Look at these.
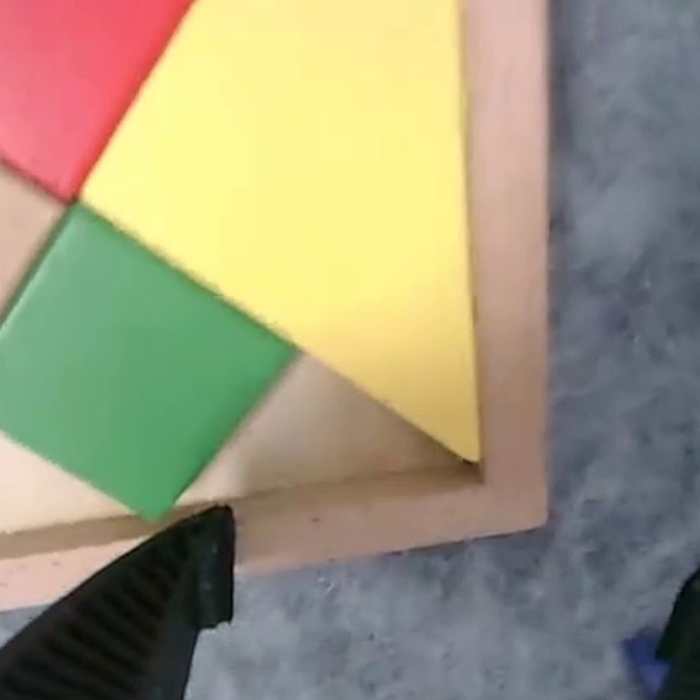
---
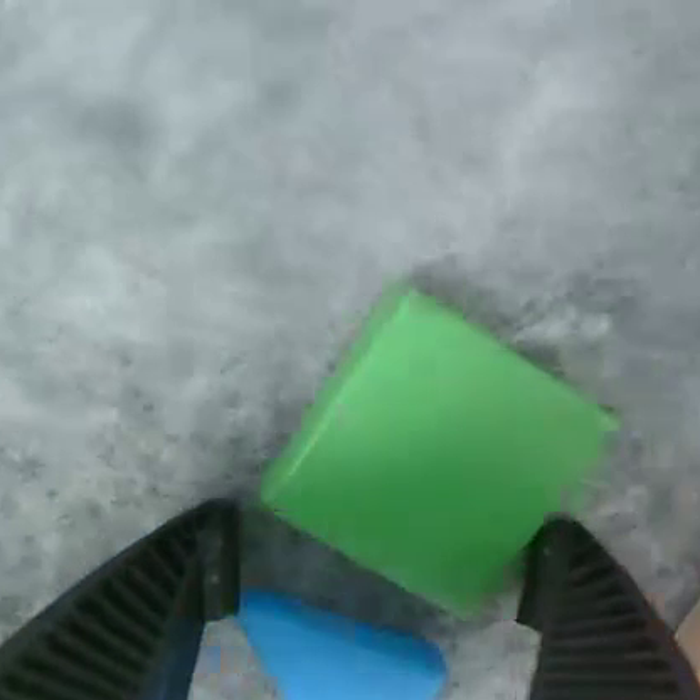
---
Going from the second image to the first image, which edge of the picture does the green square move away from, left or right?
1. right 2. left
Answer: 1.
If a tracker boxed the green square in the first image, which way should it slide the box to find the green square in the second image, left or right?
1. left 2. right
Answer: 2.
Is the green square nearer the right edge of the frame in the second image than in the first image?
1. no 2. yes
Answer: 2.
